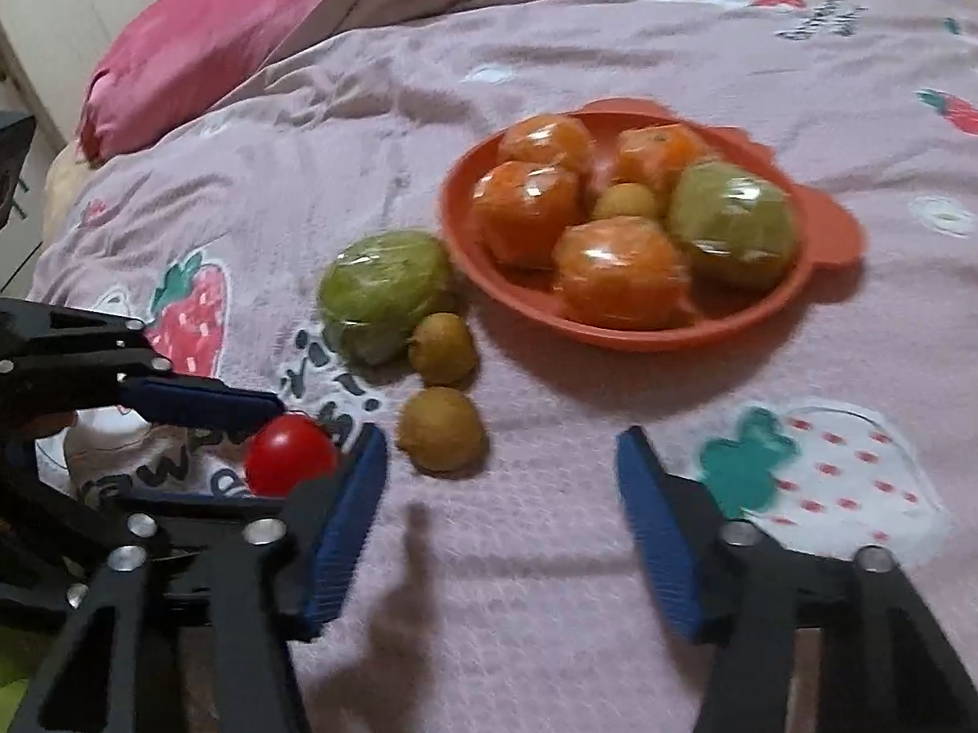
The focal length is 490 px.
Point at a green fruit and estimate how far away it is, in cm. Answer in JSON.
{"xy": [384, 283], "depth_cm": 16.5}
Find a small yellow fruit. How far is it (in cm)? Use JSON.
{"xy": [442, 352], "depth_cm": 15.9}
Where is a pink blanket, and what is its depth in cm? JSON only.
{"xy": [152, 87], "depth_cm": 36.7}
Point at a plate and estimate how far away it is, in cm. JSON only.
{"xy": [821, 211], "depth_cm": 14.6}
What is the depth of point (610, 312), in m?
0.142
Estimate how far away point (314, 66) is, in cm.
36.7
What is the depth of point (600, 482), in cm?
12.9
